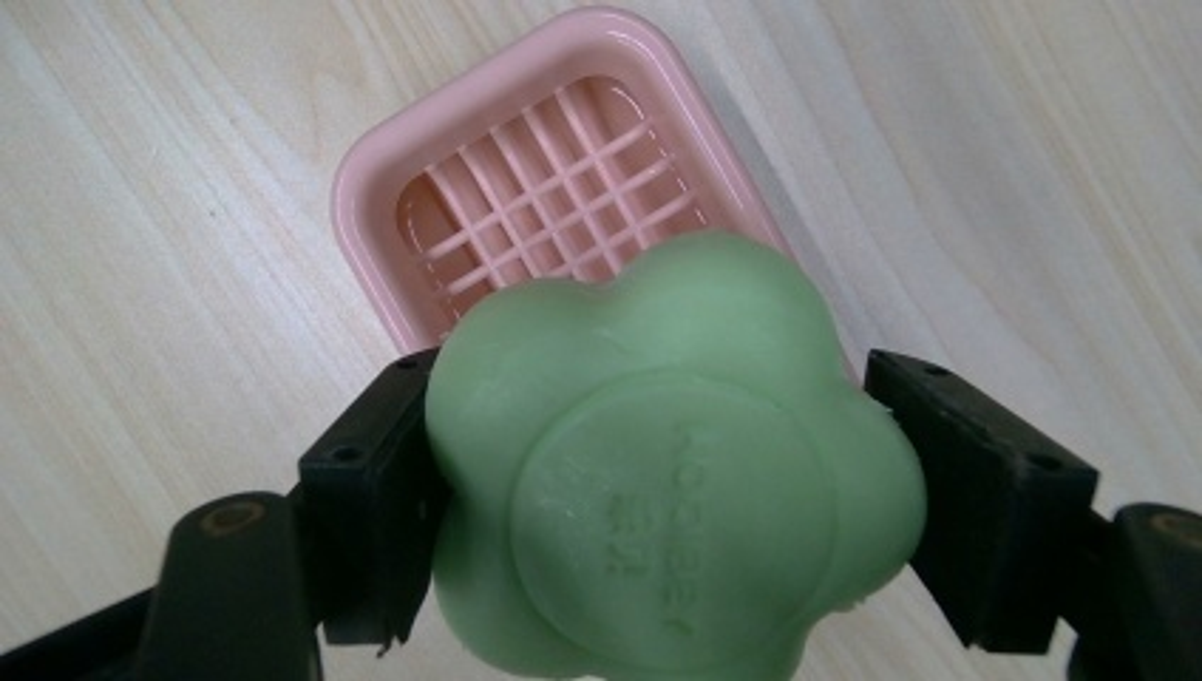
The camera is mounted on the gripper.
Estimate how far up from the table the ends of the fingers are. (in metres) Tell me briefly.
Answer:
The fingertips are 0.055 metres off the table.
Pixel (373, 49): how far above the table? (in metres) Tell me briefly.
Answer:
Pixel (373, 49) is 0.000 metres above the table.
